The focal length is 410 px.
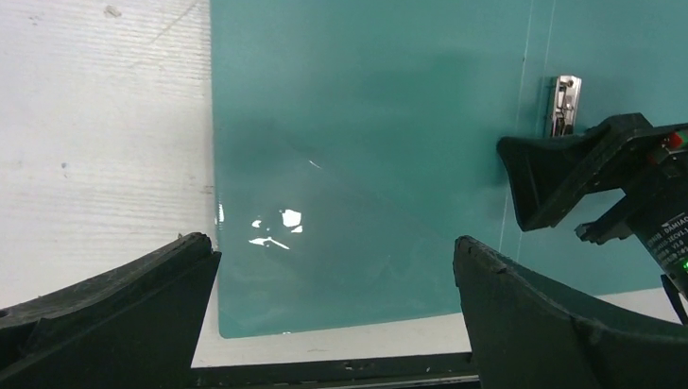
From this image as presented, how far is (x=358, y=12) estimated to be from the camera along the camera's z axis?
278mm

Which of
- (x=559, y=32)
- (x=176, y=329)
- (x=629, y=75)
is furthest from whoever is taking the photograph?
(x=629, y=75)

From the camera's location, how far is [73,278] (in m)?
0.269

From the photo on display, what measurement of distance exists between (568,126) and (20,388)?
37.1cm

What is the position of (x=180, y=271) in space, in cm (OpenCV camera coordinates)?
(-4.7, 2.2, 11.8)

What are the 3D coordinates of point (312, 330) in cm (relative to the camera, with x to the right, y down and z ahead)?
(-2.5, 10.8, 32.4)

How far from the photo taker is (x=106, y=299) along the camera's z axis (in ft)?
0.277

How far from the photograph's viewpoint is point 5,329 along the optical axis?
0.061 m

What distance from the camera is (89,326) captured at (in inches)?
3.05

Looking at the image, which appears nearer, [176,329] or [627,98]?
[176,329]

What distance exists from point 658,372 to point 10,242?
12.67 inches

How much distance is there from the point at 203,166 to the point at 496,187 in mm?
230

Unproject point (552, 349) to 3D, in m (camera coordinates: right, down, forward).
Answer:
(0.040, 0.029, 0.077)

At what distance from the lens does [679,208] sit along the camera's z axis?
223mm

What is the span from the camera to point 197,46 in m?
0.257

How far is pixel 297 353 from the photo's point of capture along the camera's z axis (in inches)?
12.81

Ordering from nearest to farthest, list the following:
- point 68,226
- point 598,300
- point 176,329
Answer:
point 598,300, point 176,329, point 68,226

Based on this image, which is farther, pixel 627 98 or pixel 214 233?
pixel 627 98

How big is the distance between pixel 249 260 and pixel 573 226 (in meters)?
0.287

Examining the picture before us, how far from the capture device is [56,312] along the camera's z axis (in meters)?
0.075

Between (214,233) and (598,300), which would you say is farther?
(214,233)

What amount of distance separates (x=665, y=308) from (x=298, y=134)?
0.433 metres

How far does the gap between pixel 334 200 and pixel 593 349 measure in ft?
0.804
